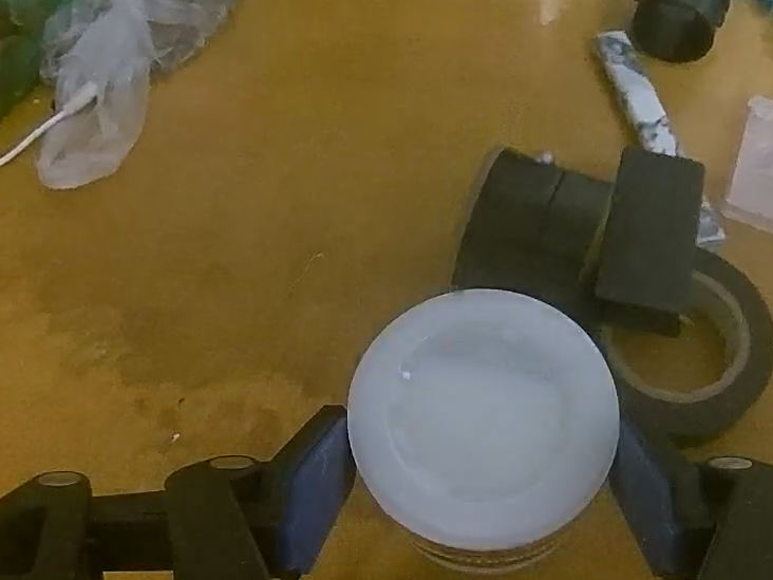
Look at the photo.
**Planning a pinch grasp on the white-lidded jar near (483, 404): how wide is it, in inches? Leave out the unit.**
2

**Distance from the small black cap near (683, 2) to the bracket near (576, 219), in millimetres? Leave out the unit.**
146

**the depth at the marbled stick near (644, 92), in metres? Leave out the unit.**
0.33

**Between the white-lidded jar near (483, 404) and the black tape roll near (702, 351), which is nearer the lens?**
white-lidded jar

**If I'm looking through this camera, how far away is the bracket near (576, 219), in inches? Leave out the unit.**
9

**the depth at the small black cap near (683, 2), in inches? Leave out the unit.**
13

